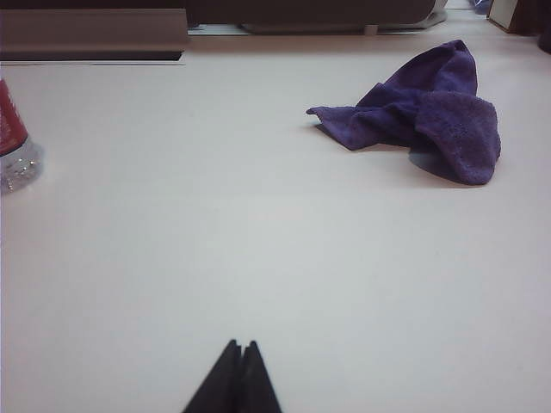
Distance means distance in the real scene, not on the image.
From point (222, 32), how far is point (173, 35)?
103 millimetres

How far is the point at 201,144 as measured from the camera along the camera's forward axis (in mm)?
409

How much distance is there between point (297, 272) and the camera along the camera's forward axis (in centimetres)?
27.1

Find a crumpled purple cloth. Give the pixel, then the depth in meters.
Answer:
[422,113], 0.357 meters

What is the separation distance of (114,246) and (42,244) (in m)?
0.054

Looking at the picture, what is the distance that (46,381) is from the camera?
0.210 metres

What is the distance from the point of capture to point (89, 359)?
220mm

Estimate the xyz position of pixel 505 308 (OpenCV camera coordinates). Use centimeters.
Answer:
(14.2, 6.5, 24.8)

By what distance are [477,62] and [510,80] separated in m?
0.076

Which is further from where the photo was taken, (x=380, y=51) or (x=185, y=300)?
(x=380, y=51)

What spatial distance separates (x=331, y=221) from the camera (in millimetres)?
313

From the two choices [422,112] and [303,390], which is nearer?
[303,390]

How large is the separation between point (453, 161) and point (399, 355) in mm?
194

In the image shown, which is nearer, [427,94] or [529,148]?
[427,94]

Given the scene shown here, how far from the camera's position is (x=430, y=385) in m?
0.209

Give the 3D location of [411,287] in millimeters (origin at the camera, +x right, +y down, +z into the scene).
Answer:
(87, 55, 261)

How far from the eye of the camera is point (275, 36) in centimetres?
71.3

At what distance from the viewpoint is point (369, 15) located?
69.8 cm
